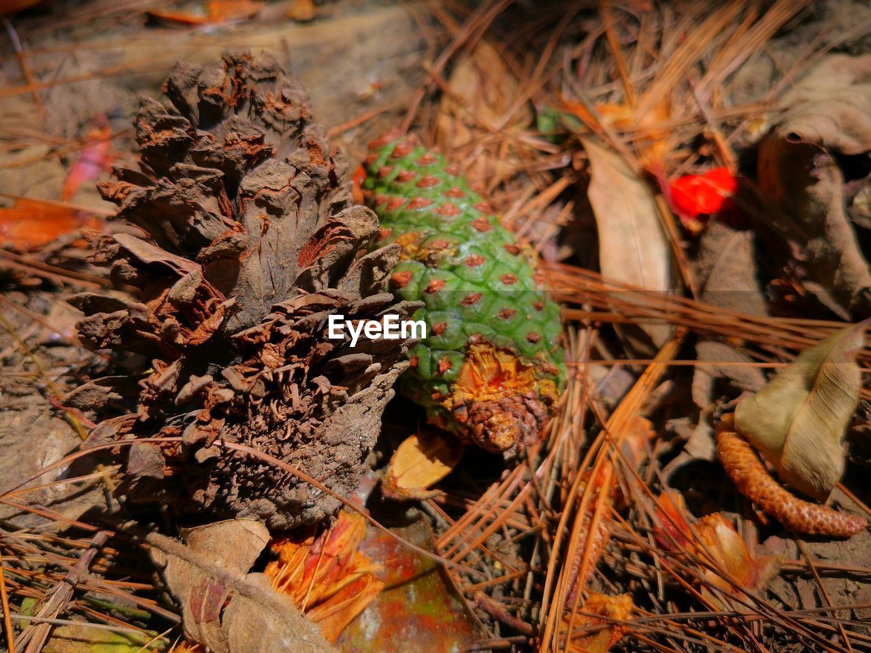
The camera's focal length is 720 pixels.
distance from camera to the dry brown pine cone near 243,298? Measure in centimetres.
11.8 cm
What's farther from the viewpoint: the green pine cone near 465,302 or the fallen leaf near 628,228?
The fallen leaf
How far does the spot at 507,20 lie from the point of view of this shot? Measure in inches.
8.3 in
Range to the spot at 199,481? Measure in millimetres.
117 mm
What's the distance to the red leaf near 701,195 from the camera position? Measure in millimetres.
168 mm
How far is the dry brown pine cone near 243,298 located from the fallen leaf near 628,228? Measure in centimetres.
9.2 cm
